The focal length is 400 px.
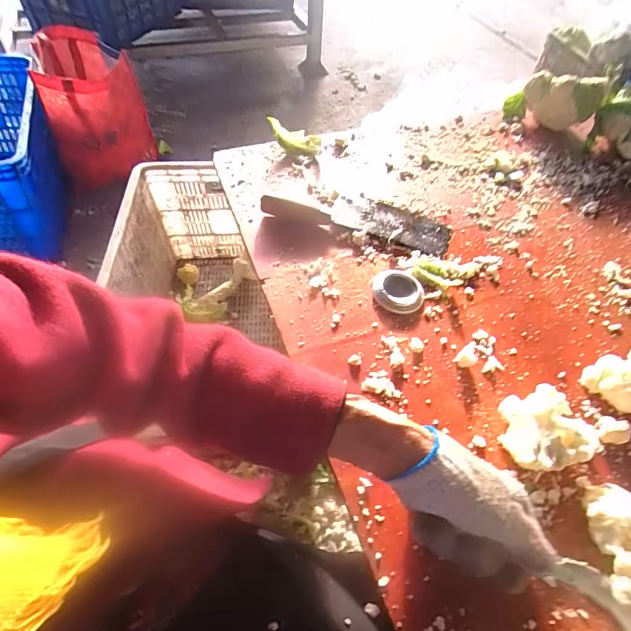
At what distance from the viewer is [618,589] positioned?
0.988ft

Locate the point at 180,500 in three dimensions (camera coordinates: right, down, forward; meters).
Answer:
(-0.117, 0.160, 0.344)

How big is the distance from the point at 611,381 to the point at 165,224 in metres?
0.85

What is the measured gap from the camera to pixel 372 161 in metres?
0.67

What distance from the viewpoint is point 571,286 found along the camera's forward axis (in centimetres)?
51.6

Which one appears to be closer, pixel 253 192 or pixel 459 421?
pixel 459 421

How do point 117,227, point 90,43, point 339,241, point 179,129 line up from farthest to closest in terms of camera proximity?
point 179,129 > point 90,43 > point 117,227 > point 339,241

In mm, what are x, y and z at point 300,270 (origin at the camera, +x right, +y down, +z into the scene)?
(-19, -58, 507)

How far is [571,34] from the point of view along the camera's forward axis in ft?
3.97

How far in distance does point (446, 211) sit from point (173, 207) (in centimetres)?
57.8

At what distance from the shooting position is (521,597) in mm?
314

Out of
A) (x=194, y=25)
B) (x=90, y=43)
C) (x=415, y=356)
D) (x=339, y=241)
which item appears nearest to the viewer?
(x=415, y=356)

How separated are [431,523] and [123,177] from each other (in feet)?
3.92

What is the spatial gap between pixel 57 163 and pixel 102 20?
806 mm

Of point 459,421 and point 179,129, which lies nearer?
point 459,421

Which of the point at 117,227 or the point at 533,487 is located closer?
the point at 533,487

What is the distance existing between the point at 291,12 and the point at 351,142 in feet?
5.18

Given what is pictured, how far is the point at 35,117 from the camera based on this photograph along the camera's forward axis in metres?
0.99

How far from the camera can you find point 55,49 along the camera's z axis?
109.5 centimetres

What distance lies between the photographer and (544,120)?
0.74 meters

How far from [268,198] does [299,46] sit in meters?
1.41

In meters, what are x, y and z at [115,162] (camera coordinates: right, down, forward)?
(-0.553, -0.424, 1.102)

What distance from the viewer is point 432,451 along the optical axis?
0.942 ft
